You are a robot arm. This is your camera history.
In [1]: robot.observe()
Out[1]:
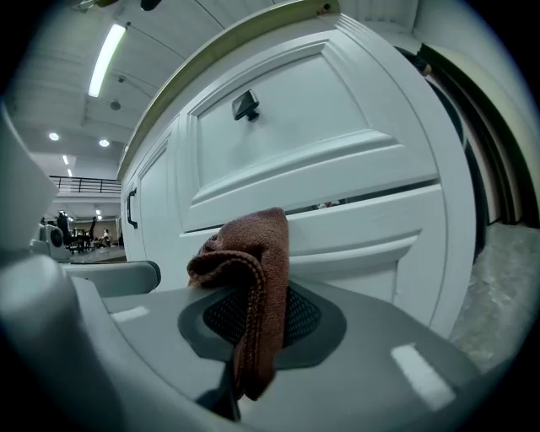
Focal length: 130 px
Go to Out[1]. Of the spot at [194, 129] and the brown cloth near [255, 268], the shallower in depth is the brown cloth near [255, 268].
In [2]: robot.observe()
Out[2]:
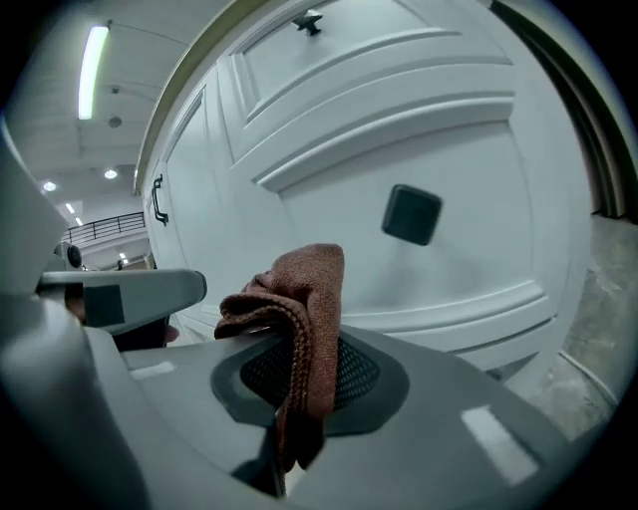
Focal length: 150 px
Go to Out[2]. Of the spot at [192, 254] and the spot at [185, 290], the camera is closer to the spot at [185, 290].
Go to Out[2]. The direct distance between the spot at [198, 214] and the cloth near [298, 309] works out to 0.228 metres.
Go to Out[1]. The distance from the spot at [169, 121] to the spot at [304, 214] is 0.337 metres.
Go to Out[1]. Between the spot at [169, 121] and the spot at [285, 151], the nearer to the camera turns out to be the spot at [285, 151].
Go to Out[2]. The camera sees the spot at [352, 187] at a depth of 0.099 metres.
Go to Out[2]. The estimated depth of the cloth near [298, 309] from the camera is 0.077 metres.
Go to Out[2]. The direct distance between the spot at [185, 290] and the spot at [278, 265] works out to 0.068 metres.
